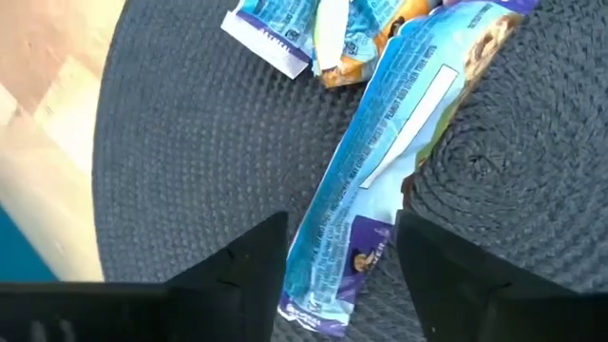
Going straight from the spot at (509, 164) to the blue-wrapped granola bar @ (381, 142) covers 5.5 centimetres.
In this image, the depth of the blue-wrapped granola bar @ (381, 142) is roughly 10.1 centimetres.
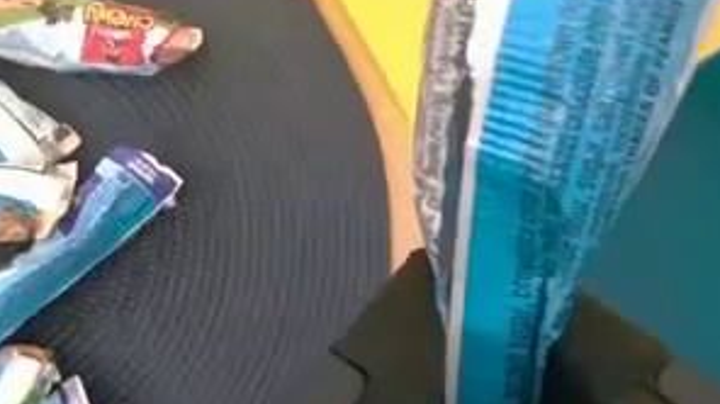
Going straight from the blue-wrapped bar @ (585, 98) to the spot at (239, 254) covers 30.8 centimetres.
In this image, the depth of the blue-wrapped bar @ (585, 98) is roughly 6.6 centimetres.
